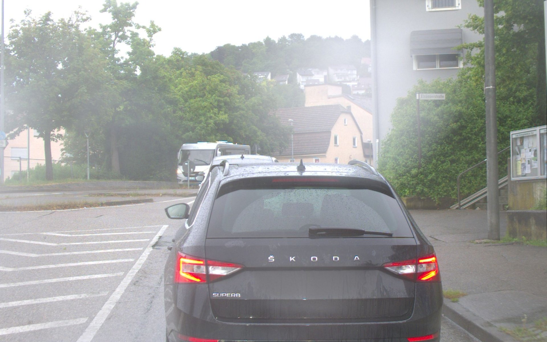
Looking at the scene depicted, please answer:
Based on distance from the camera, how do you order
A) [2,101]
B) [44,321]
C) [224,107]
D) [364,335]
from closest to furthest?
[364,335]
[44,321]
[2,101]
[224,107]

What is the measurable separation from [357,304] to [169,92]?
5156 cm

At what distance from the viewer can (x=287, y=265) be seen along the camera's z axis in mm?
5238

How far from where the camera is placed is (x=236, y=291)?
5.25 meters

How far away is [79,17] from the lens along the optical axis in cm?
4697

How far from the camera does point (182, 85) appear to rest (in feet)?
187

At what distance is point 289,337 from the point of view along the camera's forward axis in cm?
523

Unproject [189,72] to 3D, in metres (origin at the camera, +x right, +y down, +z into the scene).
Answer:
(-5.70, -6.56, 67.56)

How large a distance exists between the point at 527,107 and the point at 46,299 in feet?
59.2

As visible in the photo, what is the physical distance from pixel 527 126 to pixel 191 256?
21.0m

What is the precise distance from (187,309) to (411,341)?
1.22 m

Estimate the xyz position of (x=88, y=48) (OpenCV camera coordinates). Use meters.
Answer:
(-8.45, -5.44, 45.02)

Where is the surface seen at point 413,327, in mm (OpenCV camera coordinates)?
(765, 856, 5264)

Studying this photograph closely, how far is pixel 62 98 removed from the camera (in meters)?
44.1

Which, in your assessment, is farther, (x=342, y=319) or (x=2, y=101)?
(x=2, y=101)

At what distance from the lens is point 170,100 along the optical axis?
55.0 m

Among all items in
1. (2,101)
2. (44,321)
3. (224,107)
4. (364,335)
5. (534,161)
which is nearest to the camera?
(364,335)

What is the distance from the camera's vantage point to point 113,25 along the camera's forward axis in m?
54.0

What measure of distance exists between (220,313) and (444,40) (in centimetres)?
2824

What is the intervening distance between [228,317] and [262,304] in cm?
20

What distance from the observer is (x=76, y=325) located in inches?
349

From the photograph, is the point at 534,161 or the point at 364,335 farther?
the point at 534,161

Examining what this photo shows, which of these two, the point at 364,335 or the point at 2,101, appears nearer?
the point at 364,335
